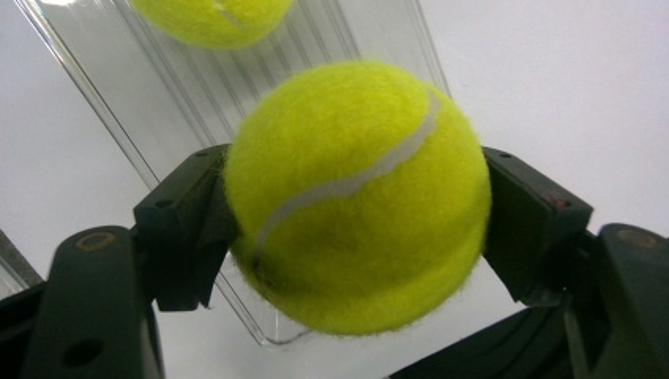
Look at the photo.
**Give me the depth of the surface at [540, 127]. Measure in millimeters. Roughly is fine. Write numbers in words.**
two hundred seventeen millimetres

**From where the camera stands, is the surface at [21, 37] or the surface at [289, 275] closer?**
the surface at [289, 275]

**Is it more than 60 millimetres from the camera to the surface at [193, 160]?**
yes

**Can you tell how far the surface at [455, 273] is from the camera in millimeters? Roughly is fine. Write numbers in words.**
eighty-two millimetres

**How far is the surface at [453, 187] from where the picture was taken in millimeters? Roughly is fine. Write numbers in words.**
seventy-eight millimetres

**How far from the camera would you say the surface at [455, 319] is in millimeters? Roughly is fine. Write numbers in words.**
two hundred one millimetres

